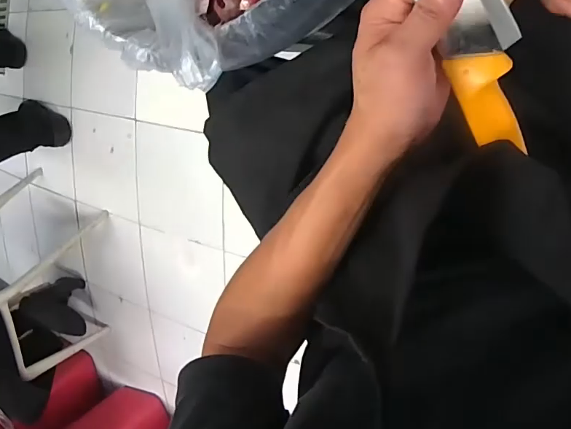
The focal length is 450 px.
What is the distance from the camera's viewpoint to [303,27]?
398 millimetres

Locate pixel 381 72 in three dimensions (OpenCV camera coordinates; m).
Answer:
(0.051, -0.077, 0.231)

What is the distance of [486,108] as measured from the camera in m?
0.25

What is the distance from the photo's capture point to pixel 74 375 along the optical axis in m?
1.25

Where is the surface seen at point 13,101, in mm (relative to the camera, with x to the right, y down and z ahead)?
(-948, -317, 1280)

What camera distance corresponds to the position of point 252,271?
345 mm

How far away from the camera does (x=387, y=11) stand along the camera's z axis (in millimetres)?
233

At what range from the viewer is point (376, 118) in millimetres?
248

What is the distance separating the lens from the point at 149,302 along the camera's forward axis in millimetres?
1333

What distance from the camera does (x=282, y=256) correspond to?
1.056 ft

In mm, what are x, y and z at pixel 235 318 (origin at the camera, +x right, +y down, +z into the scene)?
(-43, 82, 352)

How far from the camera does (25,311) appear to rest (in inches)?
48.44
